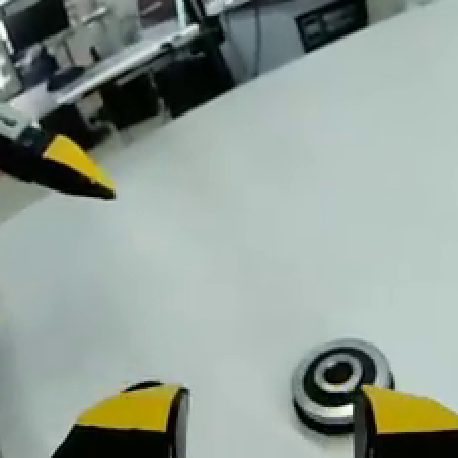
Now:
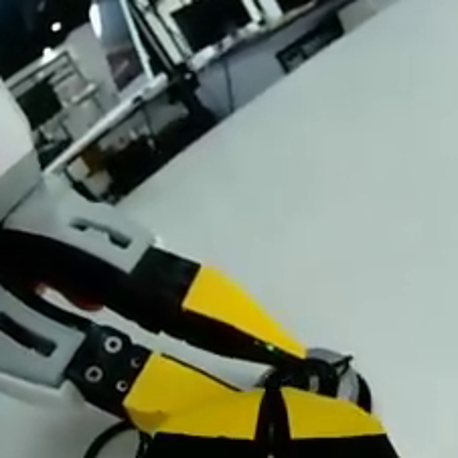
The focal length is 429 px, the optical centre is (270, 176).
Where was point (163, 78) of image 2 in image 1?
[194, 28]
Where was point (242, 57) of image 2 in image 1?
[260, 14]
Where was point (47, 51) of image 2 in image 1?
out of view
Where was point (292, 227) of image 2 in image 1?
[320, 222]
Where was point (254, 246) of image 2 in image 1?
[280, 231]
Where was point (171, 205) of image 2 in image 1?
[188, 164]
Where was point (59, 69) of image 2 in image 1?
out of view
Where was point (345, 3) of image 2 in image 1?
out of view
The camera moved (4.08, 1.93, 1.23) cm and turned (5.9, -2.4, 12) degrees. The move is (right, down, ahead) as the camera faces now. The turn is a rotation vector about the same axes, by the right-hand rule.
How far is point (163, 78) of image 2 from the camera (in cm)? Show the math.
In image 1: (194, 28)
Lens distortion: too large to triangulate
Estimated depth: about 68.7 cm
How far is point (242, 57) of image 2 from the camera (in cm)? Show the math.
In image 1: (260, 14)
Lens distortion: too large to triangulate
Estimated depth: about 211.9 cm
